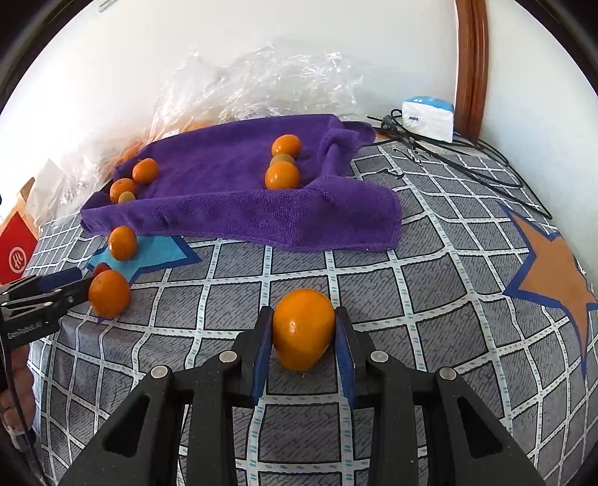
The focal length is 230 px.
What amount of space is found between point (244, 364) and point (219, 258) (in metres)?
0.108

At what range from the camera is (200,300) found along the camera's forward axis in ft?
0.463

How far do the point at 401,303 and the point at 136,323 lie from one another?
182 millimetres

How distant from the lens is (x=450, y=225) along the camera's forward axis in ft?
0.525

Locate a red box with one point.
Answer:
(17, 251)

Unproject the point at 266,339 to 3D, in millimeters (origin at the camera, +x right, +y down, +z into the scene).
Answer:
(-16, 36, 91)

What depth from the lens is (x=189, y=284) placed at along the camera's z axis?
151 mm

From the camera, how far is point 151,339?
0.399ft

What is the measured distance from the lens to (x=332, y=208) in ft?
0.485

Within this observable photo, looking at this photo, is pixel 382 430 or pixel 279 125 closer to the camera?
pixel 382 430

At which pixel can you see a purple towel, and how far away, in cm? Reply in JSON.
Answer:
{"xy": [239, 209], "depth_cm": 15.9}

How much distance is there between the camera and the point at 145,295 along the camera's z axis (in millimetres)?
148

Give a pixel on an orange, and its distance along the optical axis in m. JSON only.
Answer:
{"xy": [303, 329], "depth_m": 0.098}

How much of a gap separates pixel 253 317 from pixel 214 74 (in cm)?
45.3

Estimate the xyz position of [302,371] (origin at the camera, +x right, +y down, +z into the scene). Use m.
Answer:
(-0.001, 0.061, 0.108)

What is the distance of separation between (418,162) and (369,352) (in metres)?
0.249

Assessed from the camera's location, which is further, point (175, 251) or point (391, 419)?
point (175, 251)

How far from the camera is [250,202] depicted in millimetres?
154

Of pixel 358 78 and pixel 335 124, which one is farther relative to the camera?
pixel 358 78

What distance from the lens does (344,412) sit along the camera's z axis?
0.090 meters
